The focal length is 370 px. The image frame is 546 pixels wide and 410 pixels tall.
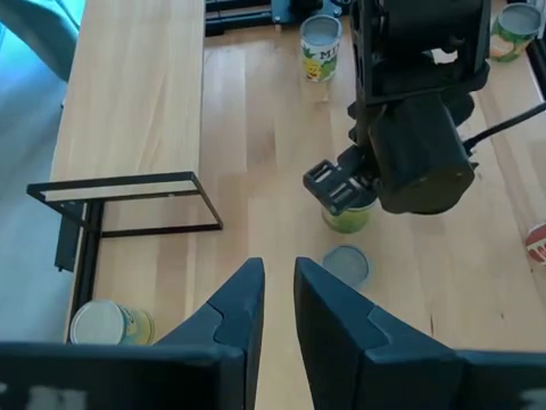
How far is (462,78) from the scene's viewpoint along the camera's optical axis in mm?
268

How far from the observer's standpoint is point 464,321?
494 mm

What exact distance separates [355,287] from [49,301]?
1359 millimetres

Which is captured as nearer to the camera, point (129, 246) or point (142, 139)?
point (142, 139)

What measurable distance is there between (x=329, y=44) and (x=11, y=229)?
1.58 metres

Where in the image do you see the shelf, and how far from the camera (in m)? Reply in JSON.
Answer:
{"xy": [131, 103], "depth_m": 0.486}

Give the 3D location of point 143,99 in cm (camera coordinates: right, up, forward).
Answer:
(-17.5, 14.3, 48.6)

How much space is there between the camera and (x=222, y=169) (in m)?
0.60

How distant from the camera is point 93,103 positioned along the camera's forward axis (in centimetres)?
49.1

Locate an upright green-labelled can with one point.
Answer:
(347, 218)

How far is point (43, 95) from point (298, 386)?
6.370 ft

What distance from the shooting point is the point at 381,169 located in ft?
0.93

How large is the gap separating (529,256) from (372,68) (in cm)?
41.0

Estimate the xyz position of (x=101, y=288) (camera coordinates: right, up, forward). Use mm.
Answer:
(-262, -128, 539)

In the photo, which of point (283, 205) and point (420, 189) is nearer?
point (420, 189)

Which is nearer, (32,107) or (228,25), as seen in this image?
(228,25)

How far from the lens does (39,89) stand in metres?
1.80

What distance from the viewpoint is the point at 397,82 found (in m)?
0.27

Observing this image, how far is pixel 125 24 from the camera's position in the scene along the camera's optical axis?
0.54 metres
